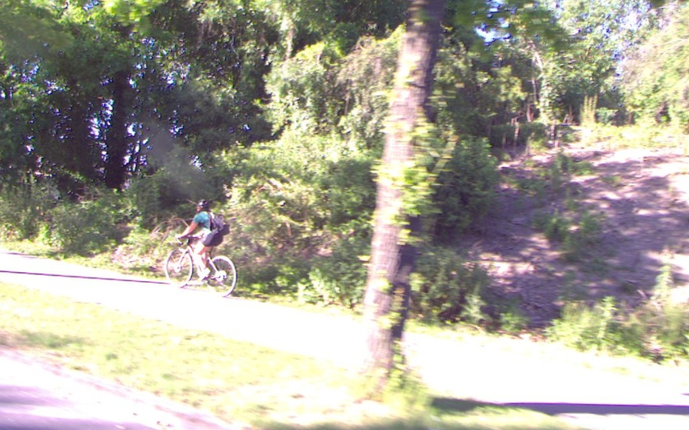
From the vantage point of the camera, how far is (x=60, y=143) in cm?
2274

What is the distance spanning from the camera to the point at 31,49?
789 inches

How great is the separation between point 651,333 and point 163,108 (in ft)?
50.7

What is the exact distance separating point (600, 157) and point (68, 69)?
1544 cm

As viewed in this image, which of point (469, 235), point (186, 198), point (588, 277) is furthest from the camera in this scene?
point (186, 198)

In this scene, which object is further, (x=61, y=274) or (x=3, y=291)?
(x=61, y=274)

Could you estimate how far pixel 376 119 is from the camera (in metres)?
17.9

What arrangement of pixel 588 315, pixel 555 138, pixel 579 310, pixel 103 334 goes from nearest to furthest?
pixel 103 334, pixel 588 315, pixel 579 310, pixel 555 138

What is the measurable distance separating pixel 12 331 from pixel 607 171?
14.5 metres

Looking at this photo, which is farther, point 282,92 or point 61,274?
point 282,92

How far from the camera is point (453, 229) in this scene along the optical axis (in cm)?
1545

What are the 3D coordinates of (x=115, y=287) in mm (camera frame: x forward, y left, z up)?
(11803, 4000, -1224)

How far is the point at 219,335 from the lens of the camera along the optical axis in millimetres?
8498

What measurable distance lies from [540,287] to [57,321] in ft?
29.0

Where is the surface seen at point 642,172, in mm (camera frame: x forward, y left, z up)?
(16968, -7263, 994)

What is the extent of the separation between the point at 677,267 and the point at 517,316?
13.0 ft

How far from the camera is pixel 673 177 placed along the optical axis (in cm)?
1668

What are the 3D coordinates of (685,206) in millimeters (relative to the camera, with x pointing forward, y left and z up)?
(15445, -7564, 172)

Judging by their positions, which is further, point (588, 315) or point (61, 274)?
point (61, 274)

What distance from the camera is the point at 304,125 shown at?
19748 mm

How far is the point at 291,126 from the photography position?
2221 centimetres

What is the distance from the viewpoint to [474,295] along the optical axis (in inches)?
458

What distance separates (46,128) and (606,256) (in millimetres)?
16402
